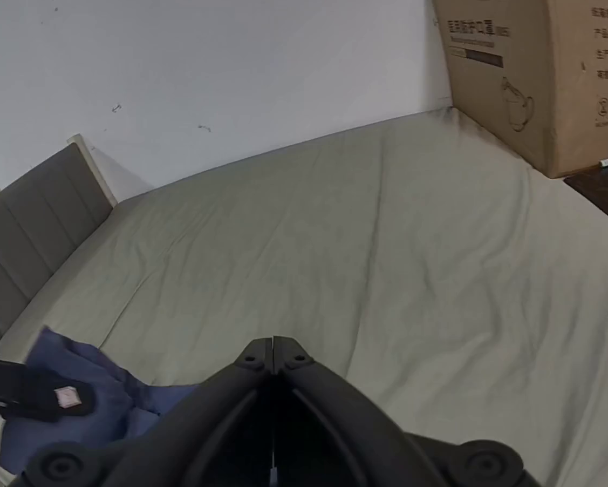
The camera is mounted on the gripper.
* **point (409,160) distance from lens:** 72.4 cm
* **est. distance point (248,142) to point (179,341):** 84.4 cm
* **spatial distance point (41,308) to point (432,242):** 102.4 cm
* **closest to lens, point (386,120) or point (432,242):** point (432,242)
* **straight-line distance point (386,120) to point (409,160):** 36.2 cm
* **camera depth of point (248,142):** 110.2 cm
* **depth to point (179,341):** 45.9 cm
